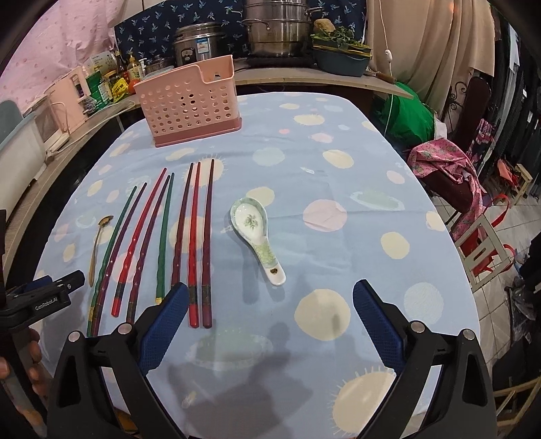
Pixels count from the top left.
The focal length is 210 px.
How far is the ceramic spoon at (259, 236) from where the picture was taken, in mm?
209 millimetres, roughly.
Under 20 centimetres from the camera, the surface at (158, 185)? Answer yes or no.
No
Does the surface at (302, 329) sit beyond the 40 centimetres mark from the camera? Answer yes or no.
No
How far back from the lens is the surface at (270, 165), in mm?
Its depth is about 281 millimetres.
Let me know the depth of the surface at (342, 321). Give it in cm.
The surface at (342, 321) sits about 15.6 centimetres away.
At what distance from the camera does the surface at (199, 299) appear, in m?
Maybe 0.176 metres.
